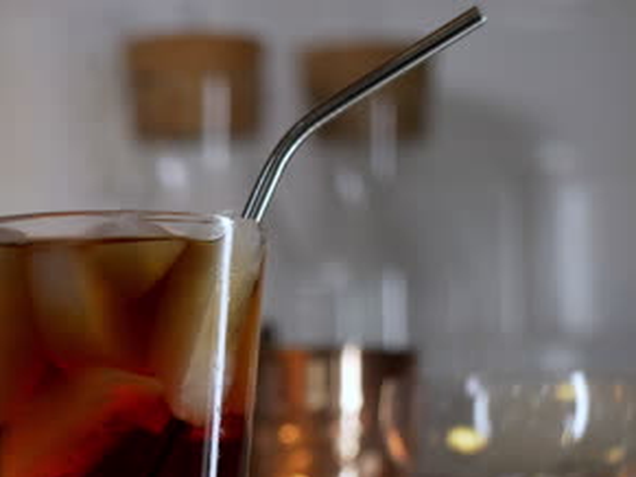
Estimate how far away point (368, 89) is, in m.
0.805
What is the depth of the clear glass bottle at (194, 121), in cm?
170.1
